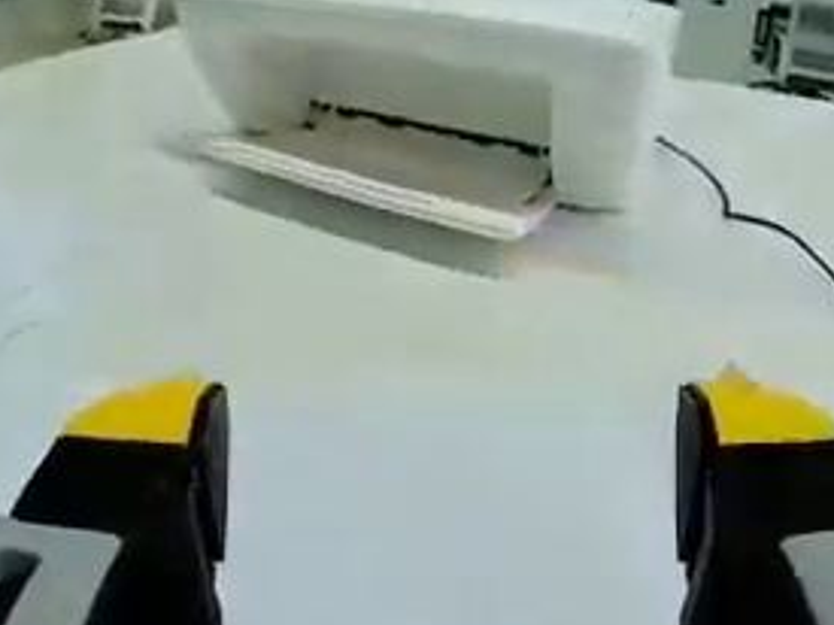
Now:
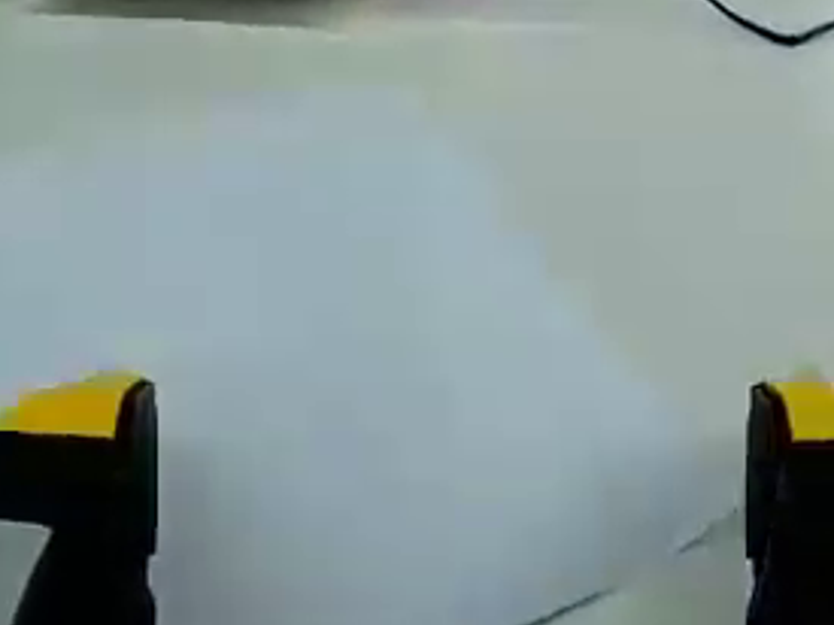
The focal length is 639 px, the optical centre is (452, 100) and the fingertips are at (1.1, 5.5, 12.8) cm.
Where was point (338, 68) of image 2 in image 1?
[506, 333]
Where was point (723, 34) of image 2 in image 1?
out of view
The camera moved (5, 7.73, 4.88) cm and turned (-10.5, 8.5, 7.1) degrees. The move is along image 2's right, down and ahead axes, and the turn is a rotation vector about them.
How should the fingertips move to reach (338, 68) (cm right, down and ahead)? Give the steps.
Same point in image 1: (506, 333)
Lens distortion: too large to triangulate
Depth ≈ 29.0 cm
Right of the camera = (x − centre x) × depth ÷ focal length = (338 − 452) × 29.0 ÷ 639 = -5.2 cm
Down from the camera = (y − centre y) × depth ÷ focal length = (68 − 100) × 29.0 ÷ 639 = -1.5 cm
Offset = (right, down, depth) − fingertips = (-5.2, -1.5, 29.0) − (1.1, 5.5, 12.8) = (-6.3, -7.0, 16.2) cm
Is that point where the fingertips would close? no
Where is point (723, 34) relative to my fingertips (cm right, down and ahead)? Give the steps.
Same point in image 1: out of view, so can't triangulate
Depth ≈ 33.0 cm
Right of the camera ≈ 15.0 cm
Down from the camera ≈ -3.6 cm
Offset = (right, down, depth) − fingertips = (15.0, -3.6, 33.0) − (1.1, 5.5, 12.8) = (13.9, -9.1, 20.2) cm
Is that point where the fingertips would close? no
